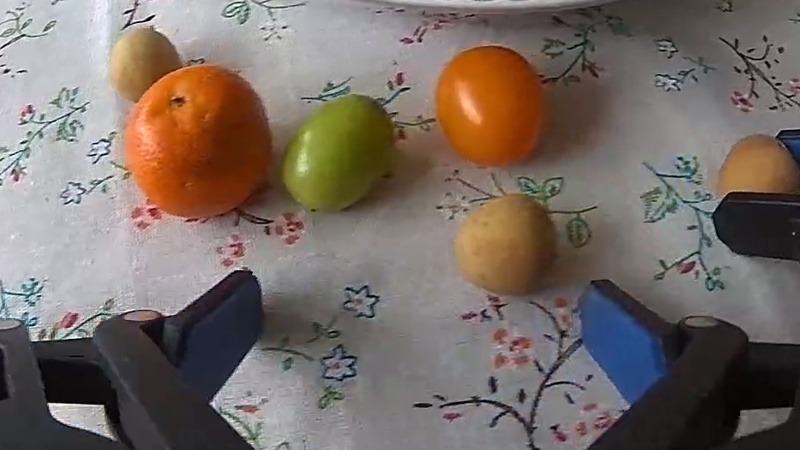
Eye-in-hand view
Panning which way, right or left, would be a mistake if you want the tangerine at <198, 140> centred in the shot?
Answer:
right
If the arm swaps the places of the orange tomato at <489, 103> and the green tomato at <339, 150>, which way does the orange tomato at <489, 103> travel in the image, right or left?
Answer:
left
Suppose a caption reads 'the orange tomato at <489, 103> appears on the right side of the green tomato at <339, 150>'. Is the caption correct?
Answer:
yes
